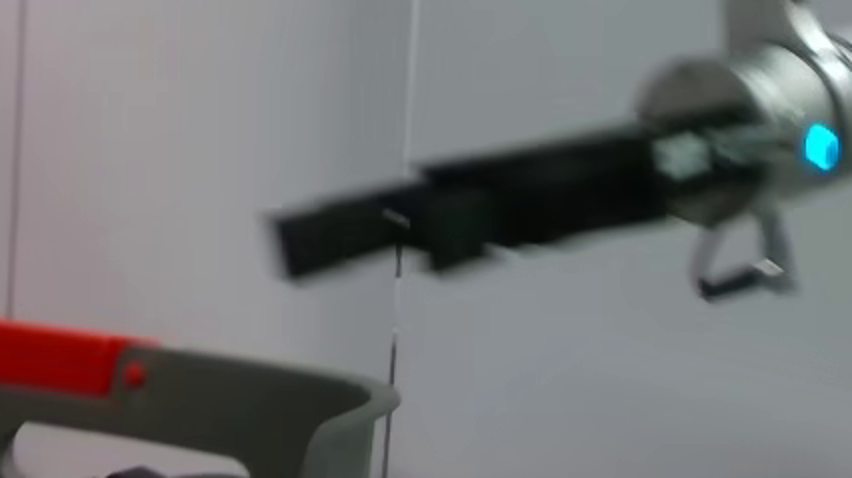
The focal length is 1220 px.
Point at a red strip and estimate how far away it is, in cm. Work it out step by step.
Location: (9, 355)
Endpoints: (46, 388), (54, 329)
Span in pixels = sqrt((54 - 46)**2 + (388 - 329)**2) = 60 px
Real span ~ 2.3 cm
Distance = focal length * real span / span in pixels = 1220 * 2.3 / 60 = 46.8 cm
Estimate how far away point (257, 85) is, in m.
0.767
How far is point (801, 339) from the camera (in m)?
0.885
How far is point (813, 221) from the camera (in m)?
0.880
